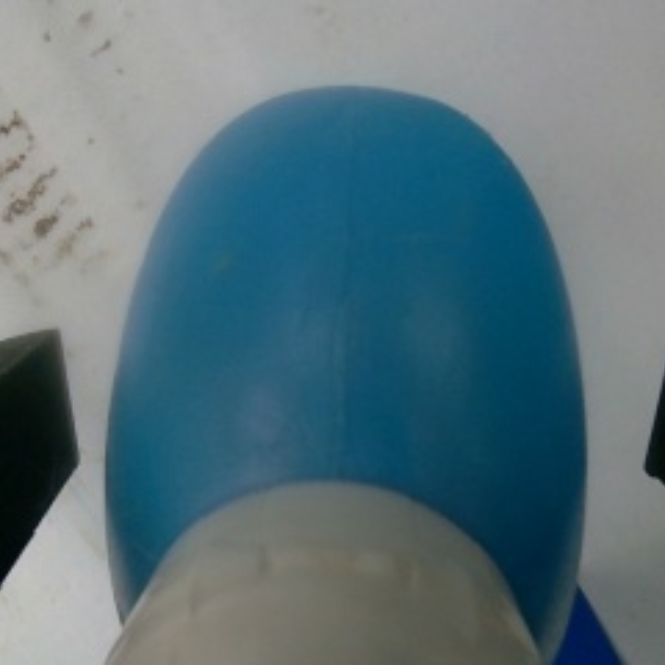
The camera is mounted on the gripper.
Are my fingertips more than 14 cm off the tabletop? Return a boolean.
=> false
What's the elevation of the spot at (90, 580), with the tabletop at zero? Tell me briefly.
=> It's 0.0 cm up.
